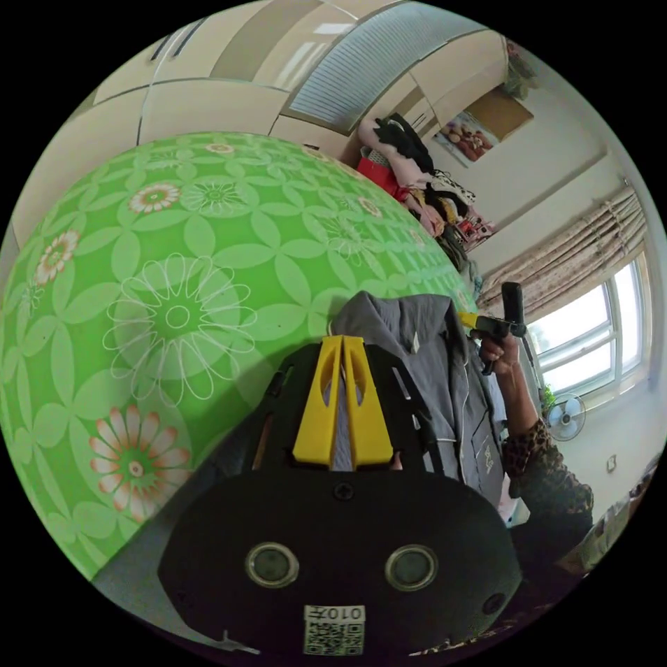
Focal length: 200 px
<question>Find which of pixel <281, 356> and pixel <449, 273> lies farther from the camera.</question>
<answer>It's pixel <449, 273>.</answer>
<question>How far off is pixel <168, 390> from whoever took this picture in inches?</question>
<answer>Maybe 4.3 inches.</answer>
<question>Pixel <263, 299> and pixel <238, 193>: which one is nearer to the camera?</question>
<answer>That would be pixel <263, 299>.</answer>
